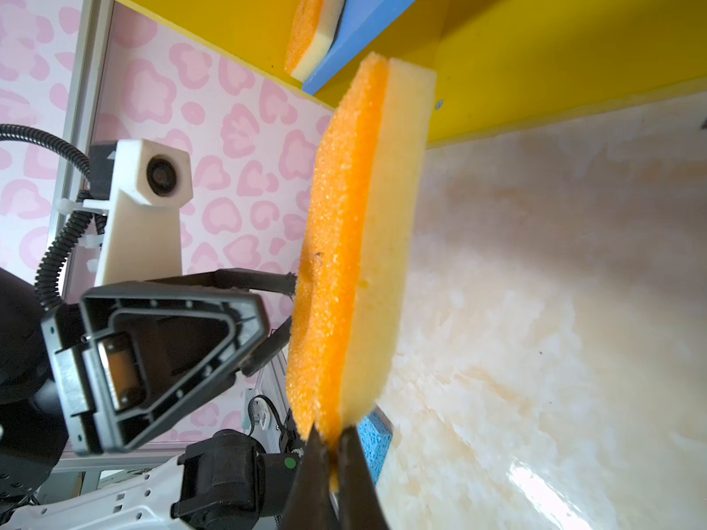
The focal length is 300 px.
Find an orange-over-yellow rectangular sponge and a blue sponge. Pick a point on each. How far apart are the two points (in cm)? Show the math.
Orange-over-yellow rectangular sponge: at (370, 157), depth ≈ 8.3 cm
Blue sponge: at (373, 429), depth ≈ 28.3 cm
Offset across the image ≈ 17.6 cm
Depth offset = 28.3 − 8.3 = 20.0 cm
Distance = √(offset across the image² + depth offset²) = √(17.6² + 20.0²) = 26.6 cm
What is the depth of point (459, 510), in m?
0.208
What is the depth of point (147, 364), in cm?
12.7
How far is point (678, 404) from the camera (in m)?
0.131
